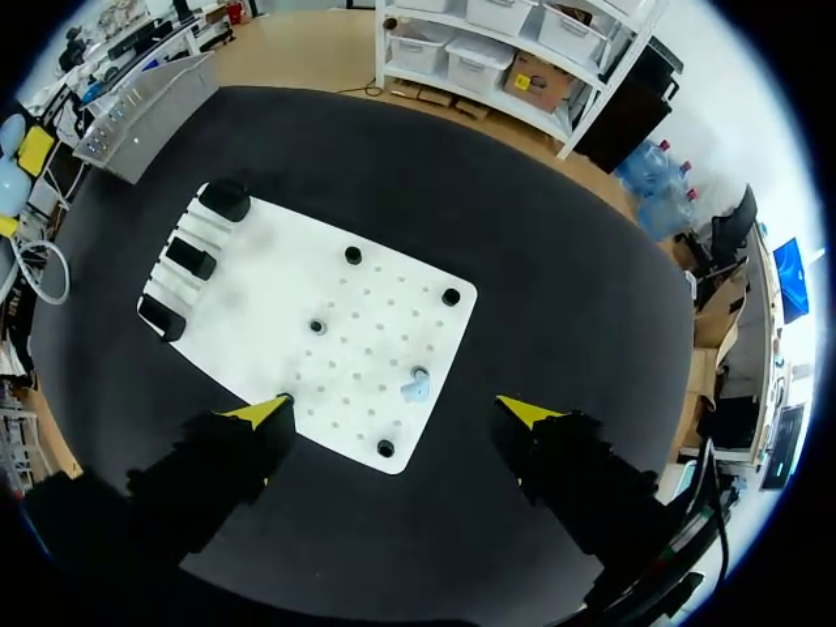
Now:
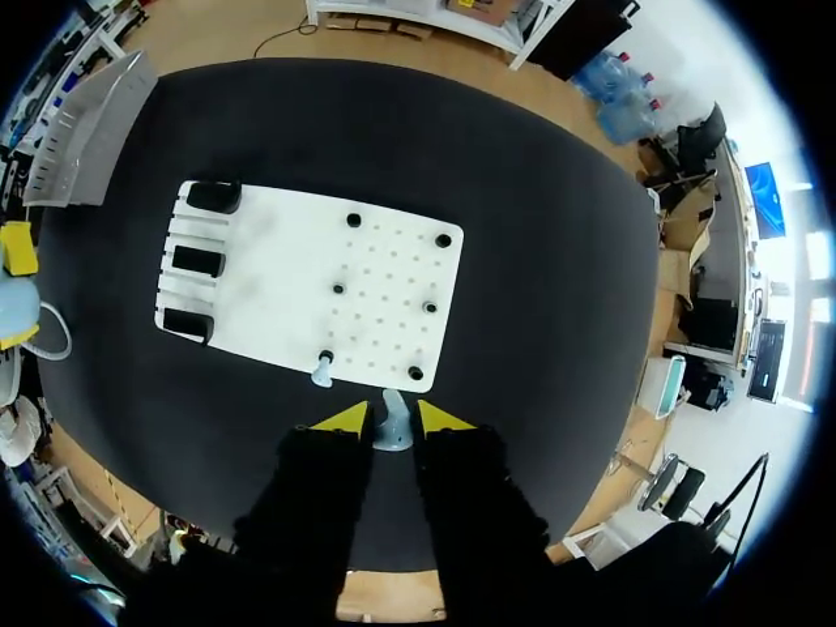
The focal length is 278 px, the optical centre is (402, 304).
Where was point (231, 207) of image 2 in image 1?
[234, 214]
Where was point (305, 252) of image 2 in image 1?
[293, 279]
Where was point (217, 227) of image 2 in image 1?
[219, 233]
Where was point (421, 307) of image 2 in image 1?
[410, 371]
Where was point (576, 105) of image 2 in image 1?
[617, 196]
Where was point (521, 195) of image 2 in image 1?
[550, 262]
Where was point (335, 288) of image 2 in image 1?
[314, 325]
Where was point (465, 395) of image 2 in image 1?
[445, 487]
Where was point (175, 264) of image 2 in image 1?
[168, 254]
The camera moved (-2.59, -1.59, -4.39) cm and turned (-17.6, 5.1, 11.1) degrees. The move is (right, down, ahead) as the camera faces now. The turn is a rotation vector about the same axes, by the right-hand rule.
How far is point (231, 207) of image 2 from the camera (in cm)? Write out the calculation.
In image 1: (234, 214)
Lens distortion: too large to triangulate
Depth by eye ≈ 19.4 cm
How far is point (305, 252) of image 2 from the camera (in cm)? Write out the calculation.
In image 1: (293, 279)
Lens distortion: small
Corrected for the turn = (293, 279) rotated by (17.6, -5.1, -11.1) degrees = (243, 212)
Disparity in x = 243 - 305 = -62 px
Pixels from centre = 243 - 402 = -159 px
Depth = (focal length * move right - pixels from centre * move ahead) / disparity = (278 * (-2.59) - (-159) * (-4.39)) / (-62) = (-720.02 - 698.01) / (-62) = -1418.03 / (-62) = 22.9 cm
